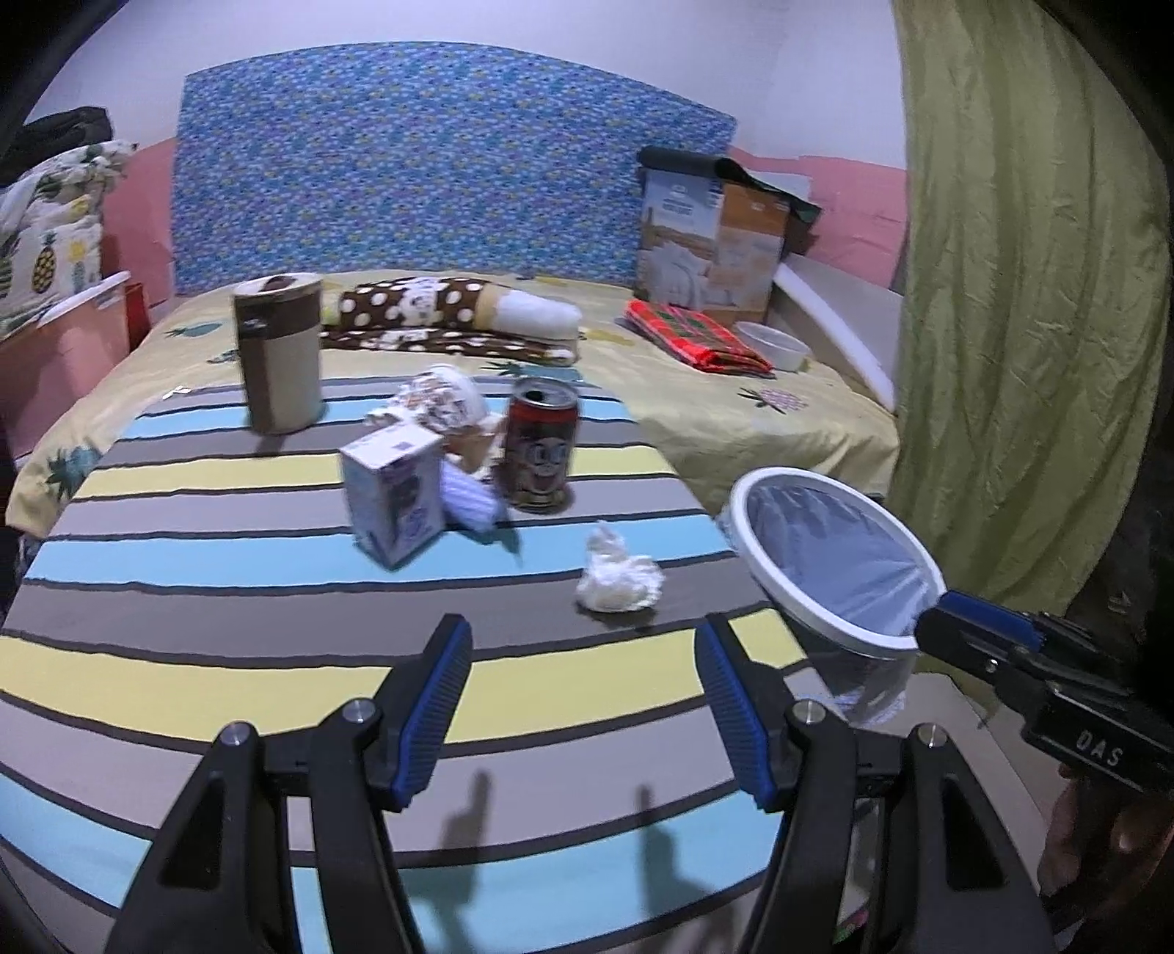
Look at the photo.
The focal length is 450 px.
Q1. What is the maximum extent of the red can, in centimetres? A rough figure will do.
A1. 9cm

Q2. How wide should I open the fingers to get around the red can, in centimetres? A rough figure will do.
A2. 5cm

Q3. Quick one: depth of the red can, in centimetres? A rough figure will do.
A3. 28cm

